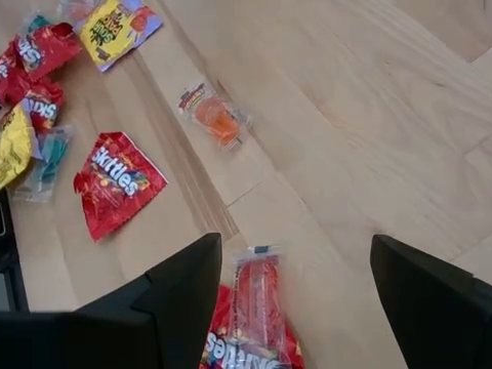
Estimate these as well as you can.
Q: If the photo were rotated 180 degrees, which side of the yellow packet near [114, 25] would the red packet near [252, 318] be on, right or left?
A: left
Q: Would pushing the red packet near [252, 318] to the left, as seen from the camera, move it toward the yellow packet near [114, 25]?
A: yes
